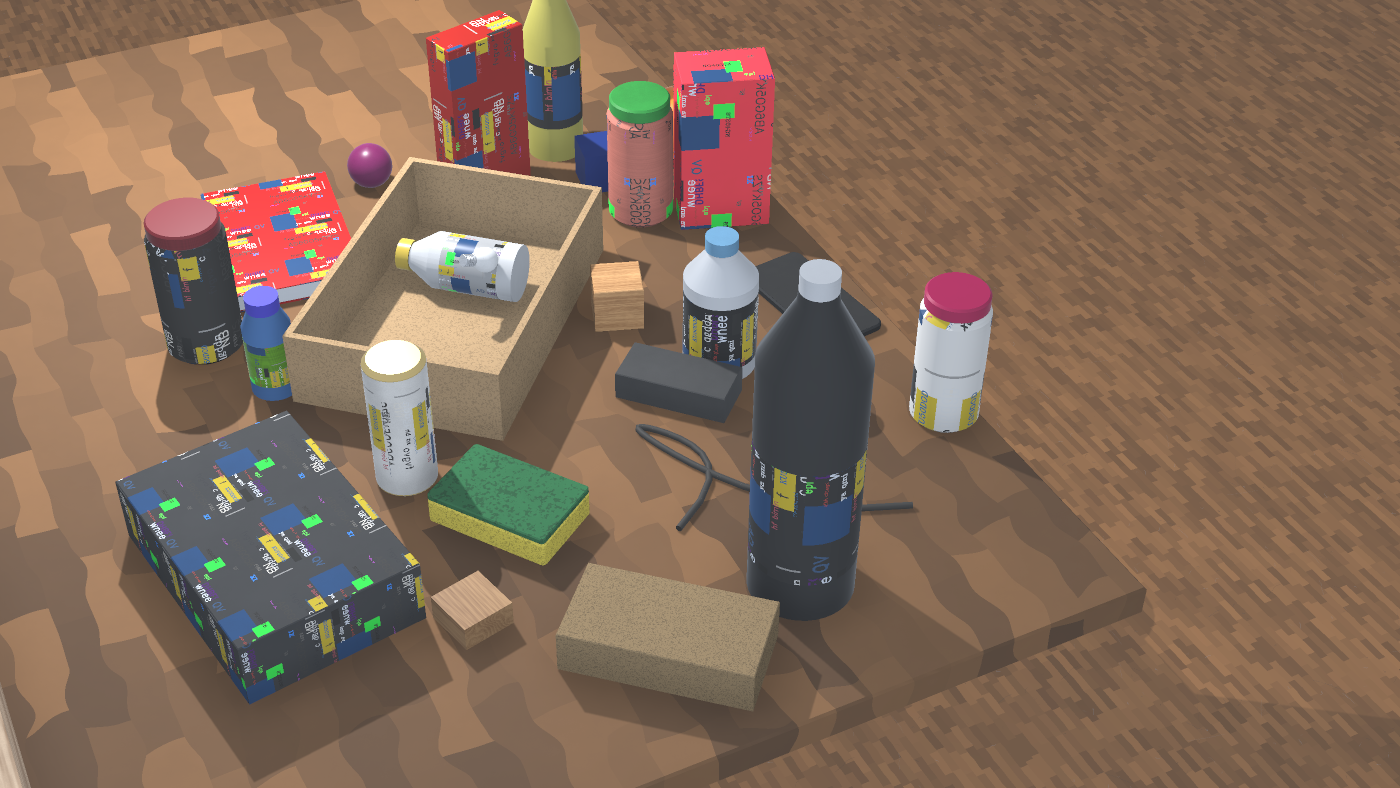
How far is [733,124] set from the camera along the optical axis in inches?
72.00

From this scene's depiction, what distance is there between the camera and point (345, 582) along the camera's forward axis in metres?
1.43

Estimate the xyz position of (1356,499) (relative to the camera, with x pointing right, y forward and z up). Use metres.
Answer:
(0.913, 2.604, -0.147)

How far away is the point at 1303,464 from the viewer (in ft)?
8.72

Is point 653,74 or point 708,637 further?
point 653,74

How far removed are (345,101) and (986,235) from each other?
132.5 cm

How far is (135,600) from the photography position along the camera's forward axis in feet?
4.91

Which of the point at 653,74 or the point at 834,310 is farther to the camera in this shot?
the point at 653,74

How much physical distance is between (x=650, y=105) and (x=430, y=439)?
0.44 meters

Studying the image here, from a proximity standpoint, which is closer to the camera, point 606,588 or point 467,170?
point 606,588

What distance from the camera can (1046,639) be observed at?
149.5 centimetres

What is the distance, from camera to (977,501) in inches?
62.87

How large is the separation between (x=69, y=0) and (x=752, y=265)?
8.048 ft

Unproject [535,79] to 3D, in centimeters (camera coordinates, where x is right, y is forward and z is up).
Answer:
(-17.0, 193.7, 32.6)

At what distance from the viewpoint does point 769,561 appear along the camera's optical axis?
4.789 ft

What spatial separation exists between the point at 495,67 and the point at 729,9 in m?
1.88

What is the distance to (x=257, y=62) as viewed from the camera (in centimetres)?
214.9
